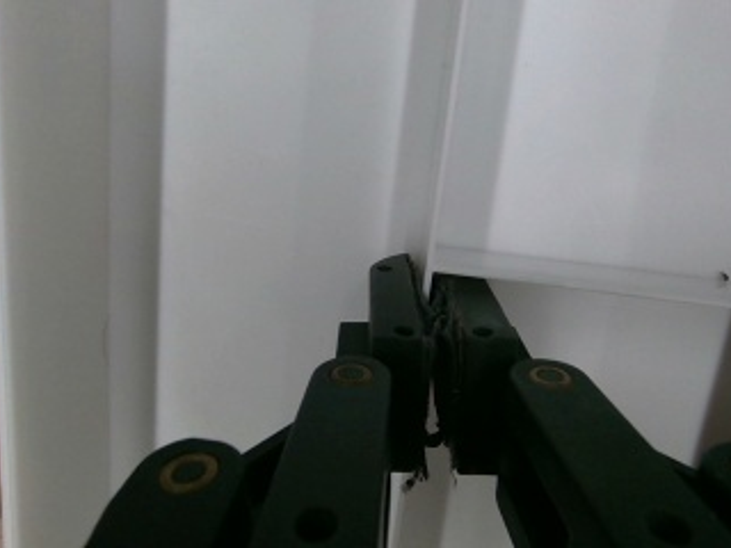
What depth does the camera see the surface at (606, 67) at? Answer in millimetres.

146 mm

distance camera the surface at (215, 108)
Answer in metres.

0.150 m

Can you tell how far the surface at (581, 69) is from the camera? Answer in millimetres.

146 mm

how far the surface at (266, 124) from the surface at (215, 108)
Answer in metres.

0.016 m

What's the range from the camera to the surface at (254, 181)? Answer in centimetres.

15.8 cm

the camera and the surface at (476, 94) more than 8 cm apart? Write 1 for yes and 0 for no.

1

